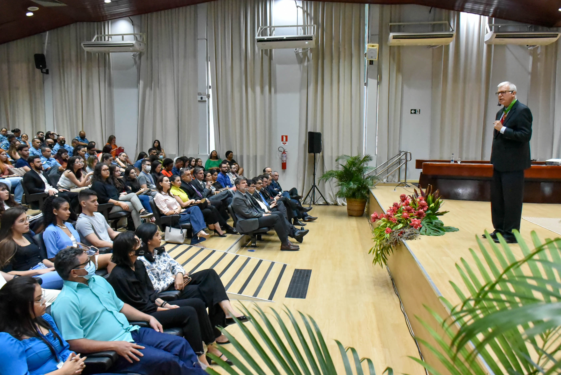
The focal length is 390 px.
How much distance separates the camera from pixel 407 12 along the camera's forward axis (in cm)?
894

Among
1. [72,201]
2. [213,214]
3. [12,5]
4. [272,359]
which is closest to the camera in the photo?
[272,359]

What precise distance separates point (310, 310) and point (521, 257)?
6.52ft

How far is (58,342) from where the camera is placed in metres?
1.95

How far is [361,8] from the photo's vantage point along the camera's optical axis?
9039 mm

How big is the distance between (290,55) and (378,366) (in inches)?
317

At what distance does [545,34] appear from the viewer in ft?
26.3

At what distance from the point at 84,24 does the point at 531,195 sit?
10.8 metres

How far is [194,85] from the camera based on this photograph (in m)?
9.75

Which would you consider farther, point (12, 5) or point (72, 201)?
point (12, 5)

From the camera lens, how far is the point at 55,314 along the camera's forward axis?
205 centimetres

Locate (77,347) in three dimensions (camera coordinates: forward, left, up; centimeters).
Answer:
(201, 105, -83)

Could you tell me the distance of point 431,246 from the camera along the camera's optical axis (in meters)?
3.77

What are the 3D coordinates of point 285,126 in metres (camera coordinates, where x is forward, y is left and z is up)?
(9.71, -0.12, 1.52)

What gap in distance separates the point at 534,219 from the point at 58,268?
17.7ft

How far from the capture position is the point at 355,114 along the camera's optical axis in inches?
364

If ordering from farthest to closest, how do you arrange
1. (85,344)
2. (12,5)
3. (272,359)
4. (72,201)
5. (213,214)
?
(12,5), (213,214), (72,201), (272,359), (85,344)

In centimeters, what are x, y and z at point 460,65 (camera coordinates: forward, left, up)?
(889, -411, 277)

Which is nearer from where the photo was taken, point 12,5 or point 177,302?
point 177,302

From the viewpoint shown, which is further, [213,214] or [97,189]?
[213,214]

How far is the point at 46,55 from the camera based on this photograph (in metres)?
10.3

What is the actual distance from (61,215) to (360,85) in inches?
295

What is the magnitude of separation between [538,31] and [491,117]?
6.31ft
